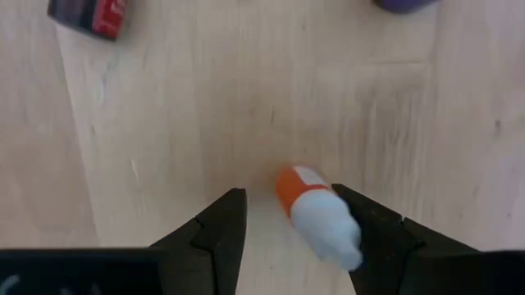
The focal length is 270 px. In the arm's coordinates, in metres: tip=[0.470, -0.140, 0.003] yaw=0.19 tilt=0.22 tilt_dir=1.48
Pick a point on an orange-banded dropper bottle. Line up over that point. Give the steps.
Orange-banded dropper bottle: pixel (317, 211)
Going straight down, the gripper lands at: (290, 193)
Error right in the image ≈ 0.003 m
Error up in the image ≈ 0.006 m (as if seen from straight overhead; perspective puts the point's pixel below the landing spot)
Image right, in the arm's axes = (cos(yaw), sin(yaw)) = (cos(0.19), sin(0.19)) = (0.982, 0.189)
Image up, in the arm's axes = (-sin(yaw), cos(yaw)) = (-0.189, 0.982)
Move = error right · image right + error up · image up = 0.003 · (0.982, 0.189) + 0.006 · (-0.189, 0.982) = (0.002, 0.006) m
New position = tip + move = (0.470, -0.140) + (0.002, 0.006) = (0.472, -0.134) m
Length of the move = √(0.002² + 0.006²) = 0.006 m
Lined up already (within 0.02 m)? 0.006 < 0.02, so yes
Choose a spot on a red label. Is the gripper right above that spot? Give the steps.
Red label: pixel (108, 17)
Going straight down, the gripper lands at: (290, 193)
Error right in the image ≈ -0.060 m
Error up in the image ≈ 0.063 m
Image right, in the arm's axes = (cos(yaw), sin(yaw)) = (cos(0.19), sin(0.19)) = (0.982, 0.189)
Image up, in the arm's axes = (-sin(yaw), cos(yaw)) = (-0.189, 0.982)
Move = error right · image right + error up · image up = -0.060 · (0.982, 0.189) + 0.063 · (-0.189, 0.982) = (-0.071, 0.051) m
New position = tip + move = (0.470, -0.140) + (-0.071, 0.051) = (0.399, -0.089) m
Length of the move = √((-0.071)² + 0.051²) = 0.087 m
Lined up (within 0.02 m)? 0.087 ≥ 0.02, so no
